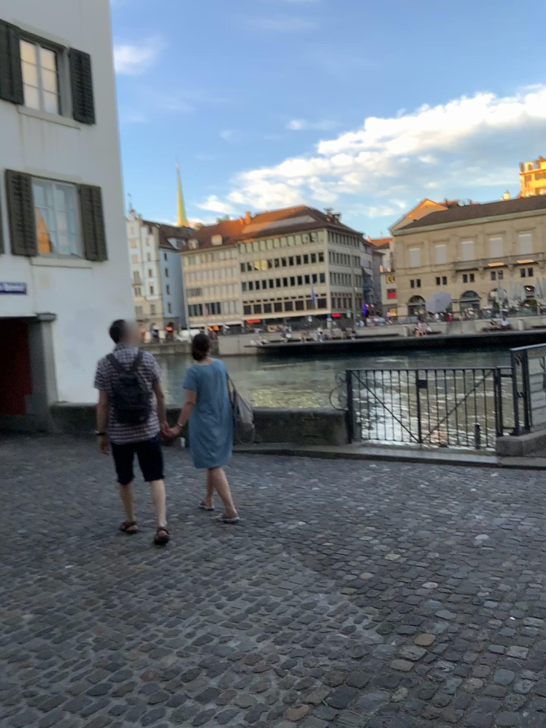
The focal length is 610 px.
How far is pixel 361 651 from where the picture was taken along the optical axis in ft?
9.08

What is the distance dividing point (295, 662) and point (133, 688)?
0.70m

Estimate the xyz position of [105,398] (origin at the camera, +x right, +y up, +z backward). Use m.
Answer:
(-1.26, -0.32, -4.60)

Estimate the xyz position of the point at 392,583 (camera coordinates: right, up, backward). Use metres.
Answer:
(0.70, -1.32, -3.54)

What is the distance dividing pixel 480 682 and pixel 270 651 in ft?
3.02

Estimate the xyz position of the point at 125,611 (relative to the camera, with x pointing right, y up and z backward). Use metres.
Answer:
(-0.80, -1.40, -3.34)

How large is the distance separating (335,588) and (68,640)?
1458mm

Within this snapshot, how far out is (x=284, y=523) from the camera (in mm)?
4902

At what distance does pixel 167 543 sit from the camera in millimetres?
4500

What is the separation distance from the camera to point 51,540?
15.6ft

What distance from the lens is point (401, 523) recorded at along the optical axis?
4.73m

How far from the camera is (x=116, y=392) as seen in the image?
15.0ft

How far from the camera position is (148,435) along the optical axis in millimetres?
4621

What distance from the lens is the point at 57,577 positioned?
3.93m

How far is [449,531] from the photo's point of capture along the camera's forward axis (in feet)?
14.6

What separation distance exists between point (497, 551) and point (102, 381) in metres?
3.01
